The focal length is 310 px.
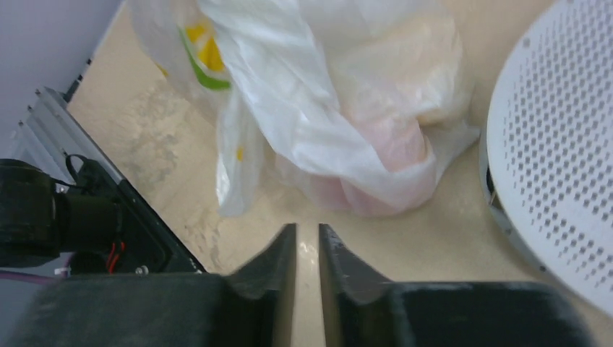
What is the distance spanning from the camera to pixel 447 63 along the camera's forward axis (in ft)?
0.593

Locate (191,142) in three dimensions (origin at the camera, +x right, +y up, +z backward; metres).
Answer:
(-0.137, 0.040, -0.354)

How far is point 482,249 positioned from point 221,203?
189 mm

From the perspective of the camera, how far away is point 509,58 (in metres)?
0.174

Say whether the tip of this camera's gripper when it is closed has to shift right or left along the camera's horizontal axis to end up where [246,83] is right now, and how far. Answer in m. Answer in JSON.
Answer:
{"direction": "left", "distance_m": 0.027}

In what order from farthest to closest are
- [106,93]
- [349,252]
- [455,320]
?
[106,93] > [349,252] > [455,320]

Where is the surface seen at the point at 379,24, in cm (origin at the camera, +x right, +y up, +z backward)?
(3.6, 8.2, -16.7)

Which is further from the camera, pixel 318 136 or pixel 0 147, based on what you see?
pixel 0 147

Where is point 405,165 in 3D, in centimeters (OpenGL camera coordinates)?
(5.2, 0.7, -17.5)

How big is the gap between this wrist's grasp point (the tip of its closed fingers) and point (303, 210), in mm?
137

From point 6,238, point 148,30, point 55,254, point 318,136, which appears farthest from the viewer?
point 55,254

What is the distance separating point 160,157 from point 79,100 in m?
0.207

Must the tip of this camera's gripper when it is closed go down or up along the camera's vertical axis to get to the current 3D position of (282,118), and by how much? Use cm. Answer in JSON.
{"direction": "up", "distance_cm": 5.3}

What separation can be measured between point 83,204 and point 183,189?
0.102 metres

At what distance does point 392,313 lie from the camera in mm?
33

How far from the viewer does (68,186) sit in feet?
1.405

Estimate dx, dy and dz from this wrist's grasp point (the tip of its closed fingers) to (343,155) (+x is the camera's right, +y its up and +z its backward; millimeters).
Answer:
(17, 37, -7)

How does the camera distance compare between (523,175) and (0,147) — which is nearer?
(523,175)

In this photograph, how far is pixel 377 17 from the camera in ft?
0.546

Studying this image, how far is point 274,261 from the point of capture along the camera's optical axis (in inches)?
3.69

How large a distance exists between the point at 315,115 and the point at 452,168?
14.2cm

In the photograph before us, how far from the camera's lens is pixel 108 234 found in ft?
1.141

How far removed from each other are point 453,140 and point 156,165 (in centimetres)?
32.2

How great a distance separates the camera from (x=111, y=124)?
1.377 feet

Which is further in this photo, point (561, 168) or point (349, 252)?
point (561, 168)

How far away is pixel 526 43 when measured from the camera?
172mm

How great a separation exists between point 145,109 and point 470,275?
39.9 cm
